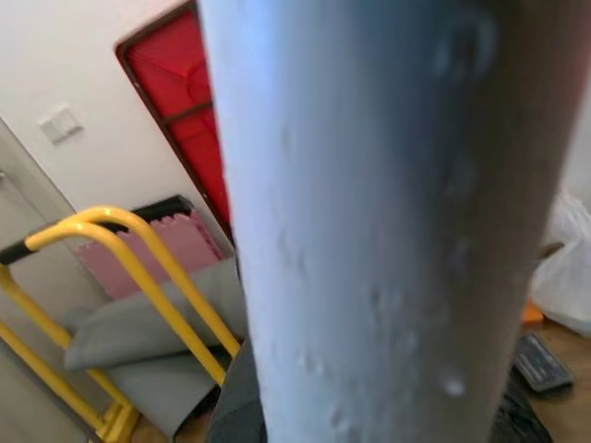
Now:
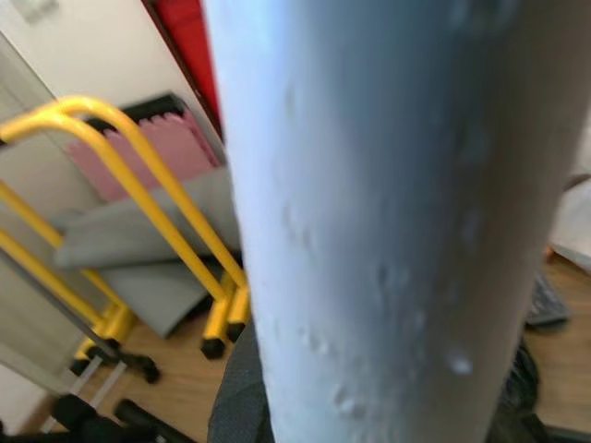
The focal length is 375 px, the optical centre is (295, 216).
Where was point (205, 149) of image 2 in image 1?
[210, 242]
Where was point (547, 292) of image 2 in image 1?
[547, 357]
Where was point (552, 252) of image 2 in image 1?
[544, 317]
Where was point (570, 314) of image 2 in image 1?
[573, 378]
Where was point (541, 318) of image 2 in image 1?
[546, 385]
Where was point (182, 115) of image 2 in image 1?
[189, 214]
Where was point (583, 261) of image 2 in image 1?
[573, 324]
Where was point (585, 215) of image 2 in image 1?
[565, 280]
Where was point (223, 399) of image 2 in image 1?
on the gripper
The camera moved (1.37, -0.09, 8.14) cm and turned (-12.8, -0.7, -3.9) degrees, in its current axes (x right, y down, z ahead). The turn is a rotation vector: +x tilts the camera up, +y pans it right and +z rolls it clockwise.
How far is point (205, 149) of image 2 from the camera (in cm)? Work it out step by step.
In image 1: (210, 242)
Lens distortion: small
Without the rotation = (210, 242) rotated by (12.8, 0.7, 3.9) degrees = (215, 152)
Disparity in x = 215 − 205 = 10 px
Pixels from centre = 215 − 295 = -80 px
Depth = (focal length × move right − pixels from centre × move ahead) ÷ disparity = (375 × 1.37 − (-80) × 8.14) ÷ 10 = (513.75 − (-651.2)) ÷ 10 = 1164.95 ÷ 10 = 116.5 cm
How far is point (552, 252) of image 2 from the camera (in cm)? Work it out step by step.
In image 1: (544, 317)
Lens distortion: small
Without the rotation = (544, 317) rotated by (12.8, 0.7, 3.9) degrees = (536, 248)
Disparity in x = 536 − 552 = -16 px
Pixels from centre = 536 − 295 = 241 px
Depth = (focal length × move right − pixels from centre × move ahead) ÷ disparity = (375 × 1.37 − 241 × 8.14) ÷ (-16) = (513.75 − 1961.74) ÷ (-16) = -1447.99 ÷ (-16) = 90.5 cm
